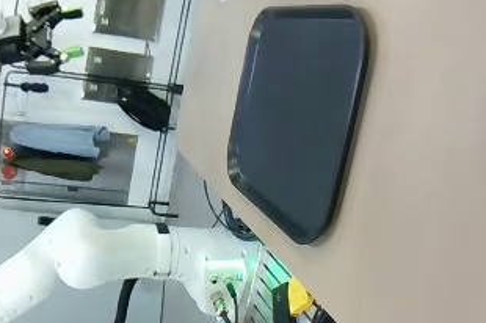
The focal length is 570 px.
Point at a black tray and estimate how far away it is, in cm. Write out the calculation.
Pixel: (306, 52)
Endpoints: (274, 221), (317, 7)
Size in the image = sqrt((317 - 274)**2 + (221 - 7)**2) = 218 px
Physical size ~ 26.5 cm
Distance = focal length * physical size / size in the image = 570 * 26.5 / 218 = 69.3 cm
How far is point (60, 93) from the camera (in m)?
4.212
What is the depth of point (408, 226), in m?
0.466
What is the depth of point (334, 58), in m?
0.598
